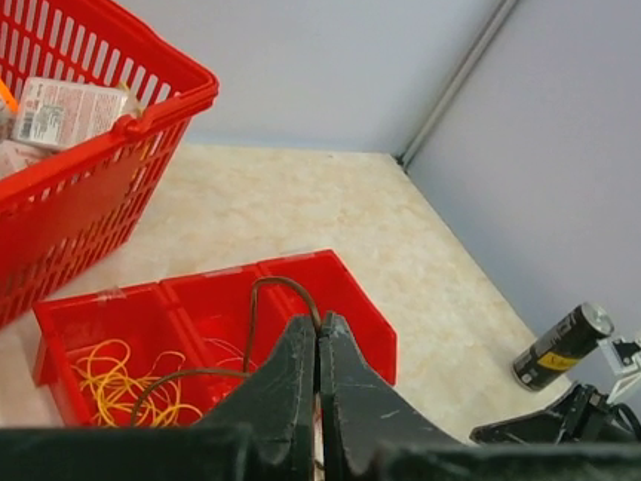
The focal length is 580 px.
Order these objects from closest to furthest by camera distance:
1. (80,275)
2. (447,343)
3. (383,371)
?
1. (80,275)
2. (383,371)
3. (447,343)

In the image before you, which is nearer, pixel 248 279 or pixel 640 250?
pixel 248 279

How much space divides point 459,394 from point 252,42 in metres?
0.574

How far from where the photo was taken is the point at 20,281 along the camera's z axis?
50.5 centimetres

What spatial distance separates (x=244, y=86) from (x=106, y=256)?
366mm

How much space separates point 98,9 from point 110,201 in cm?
19.9

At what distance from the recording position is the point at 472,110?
43.03 inches

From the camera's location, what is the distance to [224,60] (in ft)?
2.784

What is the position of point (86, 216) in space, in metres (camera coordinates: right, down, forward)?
(-0.214, -0.022, 0.527)

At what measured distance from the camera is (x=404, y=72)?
3.414 feet

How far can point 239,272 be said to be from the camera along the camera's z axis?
636mm

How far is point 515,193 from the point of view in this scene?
1030 mm

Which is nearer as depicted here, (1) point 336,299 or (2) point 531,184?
(1) point 336,299

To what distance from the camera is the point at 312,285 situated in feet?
2.452

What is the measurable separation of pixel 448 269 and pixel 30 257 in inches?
26.29

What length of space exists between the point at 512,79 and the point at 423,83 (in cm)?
15.9

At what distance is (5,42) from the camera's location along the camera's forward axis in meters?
0.645

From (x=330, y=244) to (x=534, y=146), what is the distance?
40.7 cm

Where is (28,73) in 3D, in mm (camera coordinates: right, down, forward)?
(-328, -188, 649)

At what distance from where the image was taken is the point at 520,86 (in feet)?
3.327

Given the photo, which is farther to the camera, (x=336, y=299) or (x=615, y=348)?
(x=336, y=299)

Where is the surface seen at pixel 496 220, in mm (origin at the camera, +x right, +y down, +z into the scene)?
(321, -36, 1062)

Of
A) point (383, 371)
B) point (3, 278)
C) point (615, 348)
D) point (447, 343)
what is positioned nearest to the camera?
point (3, 278)
